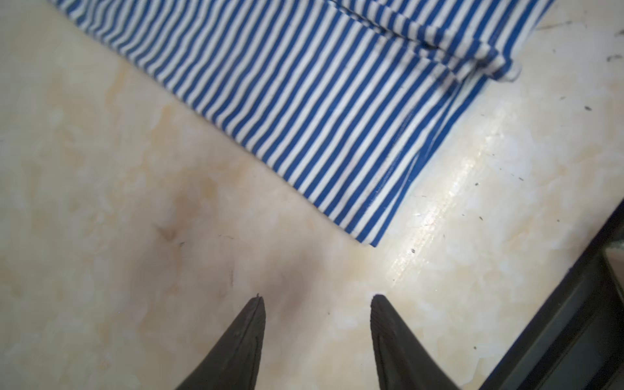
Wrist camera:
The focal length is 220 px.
The striped cloth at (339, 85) lies roughly 13.3 cm from the fingertips.
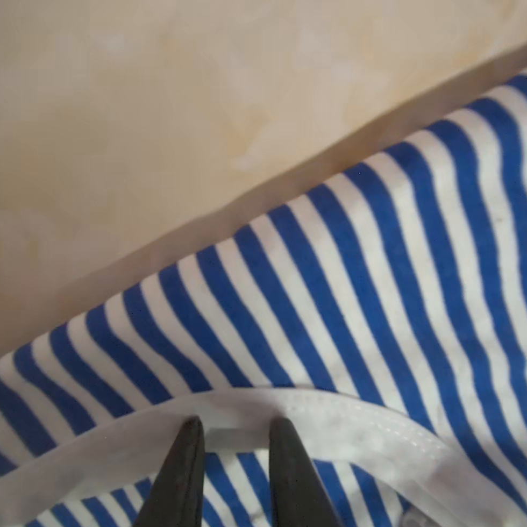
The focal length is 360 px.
The striped cloth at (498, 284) lies roughly 7.6 cm from the fingertips.
